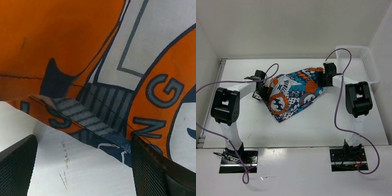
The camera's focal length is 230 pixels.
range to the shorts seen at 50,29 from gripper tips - 3 in
